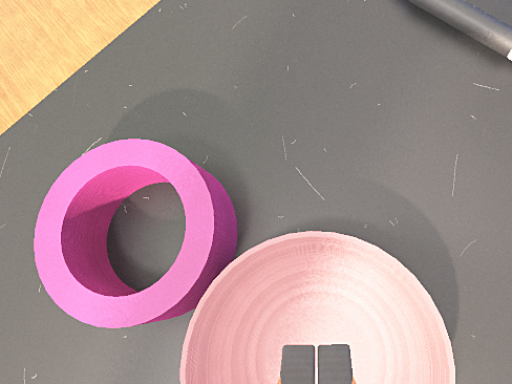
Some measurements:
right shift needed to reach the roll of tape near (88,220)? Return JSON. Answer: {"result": false}
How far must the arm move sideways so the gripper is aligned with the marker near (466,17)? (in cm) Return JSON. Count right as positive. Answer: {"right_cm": 10.2}
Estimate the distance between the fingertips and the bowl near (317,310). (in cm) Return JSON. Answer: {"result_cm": 15.3}
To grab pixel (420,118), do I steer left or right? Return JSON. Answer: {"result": "right"}
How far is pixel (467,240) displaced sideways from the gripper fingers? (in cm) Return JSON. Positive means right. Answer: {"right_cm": 9.6}
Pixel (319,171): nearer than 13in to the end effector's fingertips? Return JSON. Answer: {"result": true}
